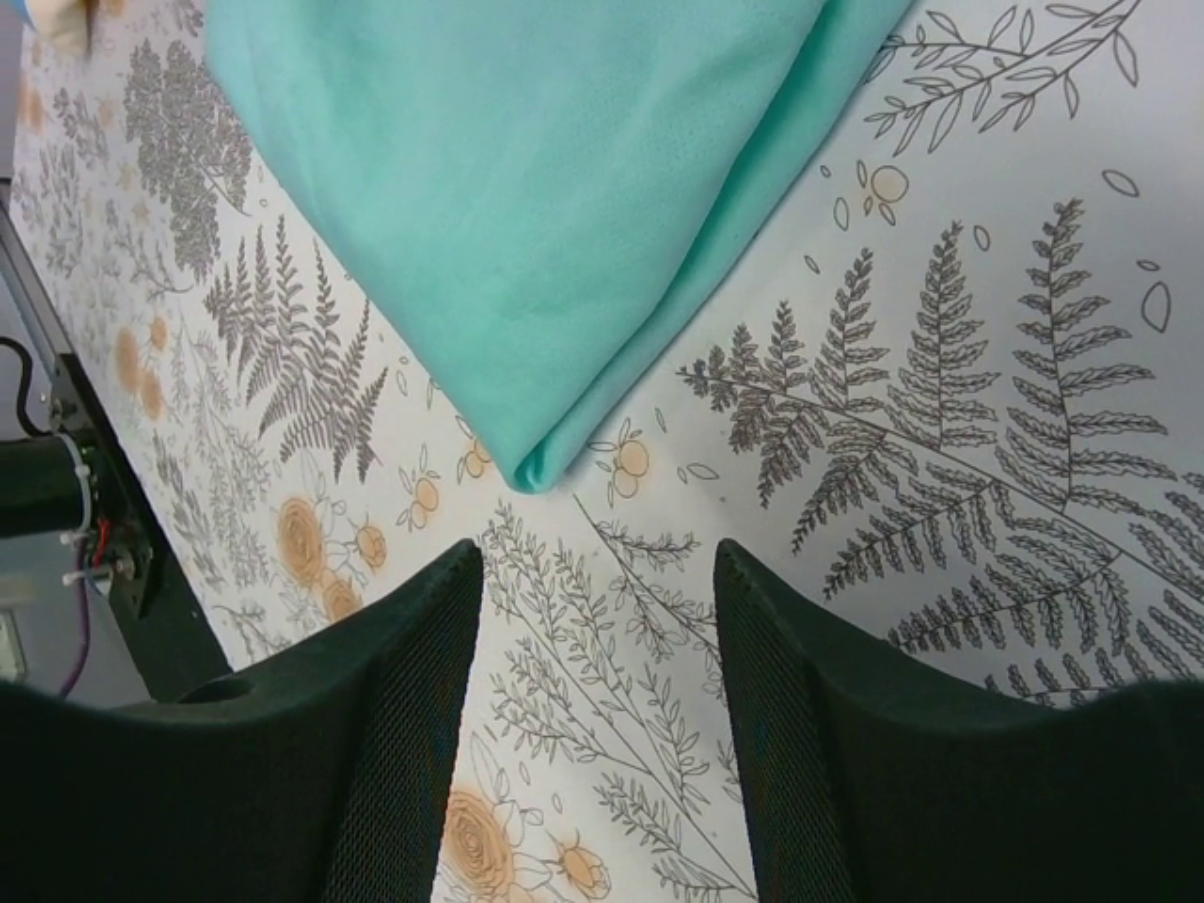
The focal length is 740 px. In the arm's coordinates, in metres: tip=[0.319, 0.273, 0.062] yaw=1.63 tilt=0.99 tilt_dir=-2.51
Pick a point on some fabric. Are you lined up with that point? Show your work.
Fabric: pixel (537, 179)
Spot straight below the gripper: (720, 523)
Error right in the image ≈ -0.035 m
Error up in the image ≈ 0.084 m
Image right, in the arm's axes = (cos(yaw), sin(yaw)) = (cos(1.63), sin(1.63)) = (-0.059, 0.998)
Image up, in the arm's axes = (-sin(yaw), cos(yaw)) = (-0.998, -0.059)
Move = error right × image right + error up × image up = -0.035 × (-0.059, 0.998) + 0.084 × (-0.998, -0.059) = (-0.082, -0.040) m
Target = tip + move = (0.319, 0.273) + (-0.082, -0.040) = (0.237, 0.233) m
Distance to move = √((-0.082)² + (-0.040)²) = 0.091 m
Lined up (within 0.02 m)? 0.091 ≥ 0.02, so no
